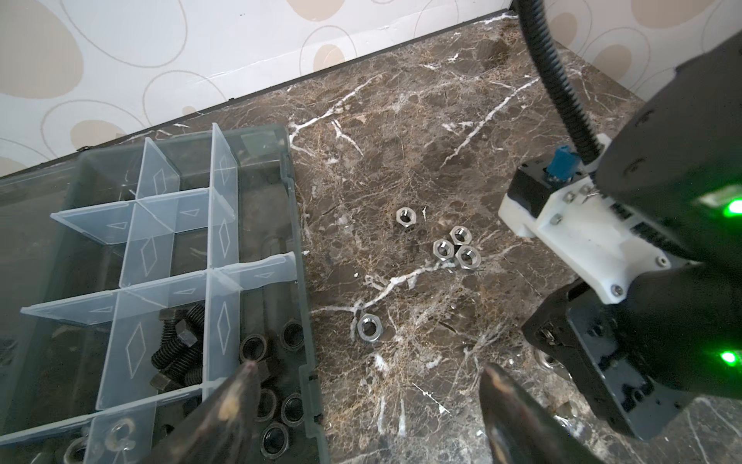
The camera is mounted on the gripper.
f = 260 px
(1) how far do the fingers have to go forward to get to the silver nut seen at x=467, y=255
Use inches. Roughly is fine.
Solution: about 7 in
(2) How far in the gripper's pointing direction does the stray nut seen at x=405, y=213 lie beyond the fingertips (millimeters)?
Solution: about 200 mm
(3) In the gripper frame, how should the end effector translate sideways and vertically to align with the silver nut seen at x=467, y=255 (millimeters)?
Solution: right 103 mm / down 55 mm
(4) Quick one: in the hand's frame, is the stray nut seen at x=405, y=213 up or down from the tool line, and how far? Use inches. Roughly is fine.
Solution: down 1 in
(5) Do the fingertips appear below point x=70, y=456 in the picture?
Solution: no
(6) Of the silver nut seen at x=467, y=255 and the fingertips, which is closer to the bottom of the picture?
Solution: the fingertips
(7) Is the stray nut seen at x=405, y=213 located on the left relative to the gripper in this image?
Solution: no
